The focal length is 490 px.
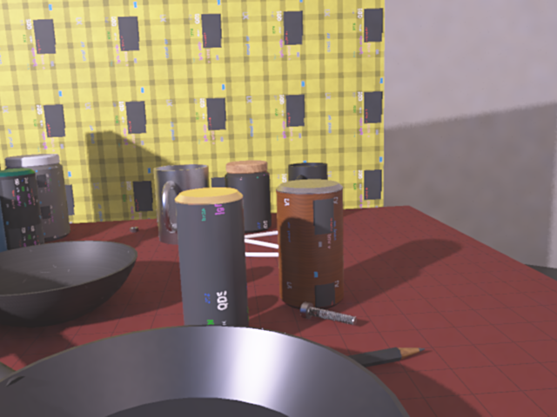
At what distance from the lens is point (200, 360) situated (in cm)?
34.4

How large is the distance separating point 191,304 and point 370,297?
0.700ft

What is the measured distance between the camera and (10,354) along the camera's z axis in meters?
0.412

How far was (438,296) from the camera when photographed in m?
0.516

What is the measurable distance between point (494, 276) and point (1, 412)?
19.69 inches

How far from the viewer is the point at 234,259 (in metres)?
0.377

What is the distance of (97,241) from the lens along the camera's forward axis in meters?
0.578

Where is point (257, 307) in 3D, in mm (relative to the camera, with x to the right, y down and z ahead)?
(-22, 100, 498)

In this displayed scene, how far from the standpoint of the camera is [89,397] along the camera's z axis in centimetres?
31.6

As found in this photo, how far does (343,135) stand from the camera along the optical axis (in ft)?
3.787

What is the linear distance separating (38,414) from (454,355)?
0.985 feet

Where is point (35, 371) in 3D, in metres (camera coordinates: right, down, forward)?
(-0.151, 0.101, 0.301)

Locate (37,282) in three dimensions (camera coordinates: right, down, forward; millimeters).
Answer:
(-273, 84, 550)

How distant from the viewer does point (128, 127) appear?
1.102 meters

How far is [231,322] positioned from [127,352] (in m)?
0.082

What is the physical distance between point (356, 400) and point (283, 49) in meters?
0.944

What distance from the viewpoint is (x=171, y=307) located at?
504 mm

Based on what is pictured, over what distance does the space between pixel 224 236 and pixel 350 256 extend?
1.067ft
